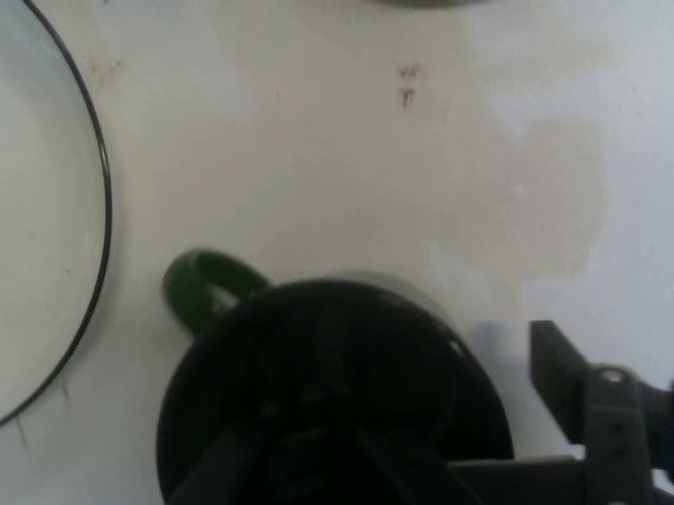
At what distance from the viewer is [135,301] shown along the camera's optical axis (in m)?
0.248

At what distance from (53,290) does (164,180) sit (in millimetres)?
61

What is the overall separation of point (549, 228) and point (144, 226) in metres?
0.150

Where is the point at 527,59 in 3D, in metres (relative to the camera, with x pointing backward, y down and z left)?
(-0.223, -0.067, -0.066)

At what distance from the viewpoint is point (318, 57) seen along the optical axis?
23.0cm

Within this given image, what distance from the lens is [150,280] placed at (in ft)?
0.810

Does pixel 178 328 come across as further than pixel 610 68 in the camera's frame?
Yes

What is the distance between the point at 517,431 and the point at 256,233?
122 millimetres

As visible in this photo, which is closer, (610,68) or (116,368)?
(610,68)

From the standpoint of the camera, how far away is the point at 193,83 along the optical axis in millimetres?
237

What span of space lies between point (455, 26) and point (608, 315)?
0.116 meters

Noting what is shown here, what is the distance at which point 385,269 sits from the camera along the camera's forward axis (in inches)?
9.27

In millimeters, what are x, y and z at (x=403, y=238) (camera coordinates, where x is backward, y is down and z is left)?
(-233, -5, -24)

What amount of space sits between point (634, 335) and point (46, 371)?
22.0 cm

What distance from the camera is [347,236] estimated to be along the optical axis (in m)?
0.235

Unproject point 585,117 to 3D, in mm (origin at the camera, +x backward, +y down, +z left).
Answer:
(-223, -47, -86)

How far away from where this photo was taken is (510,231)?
0.229 meters

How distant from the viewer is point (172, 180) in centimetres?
24.2

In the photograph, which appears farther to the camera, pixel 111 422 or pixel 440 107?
pixel 111 422

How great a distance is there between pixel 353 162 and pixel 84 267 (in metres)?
0.109

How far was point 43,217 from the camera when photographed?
0.798 feet
